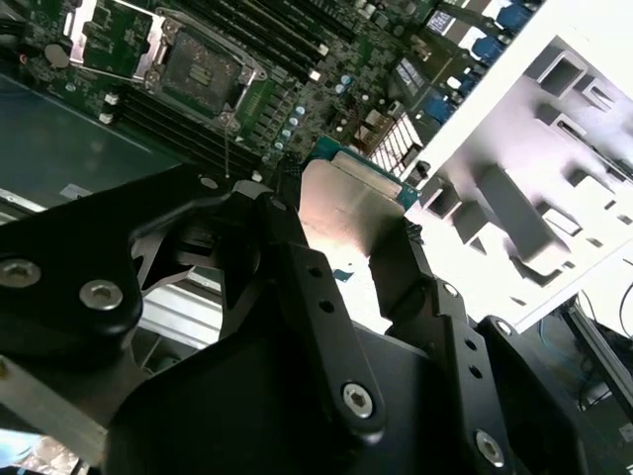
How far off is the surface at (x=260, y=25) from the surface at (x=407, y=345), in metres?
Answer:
0.317m
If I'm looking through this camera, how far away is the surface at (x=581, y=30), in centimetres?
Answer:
33.8cm
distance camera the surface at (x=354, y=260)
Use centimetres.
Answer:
15.9cm
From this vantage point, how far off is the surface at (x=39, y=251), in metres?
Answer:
0.065m
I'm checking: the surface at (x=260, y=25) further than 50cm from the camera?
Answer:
No
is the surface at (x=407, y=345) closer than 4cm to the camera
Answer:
No
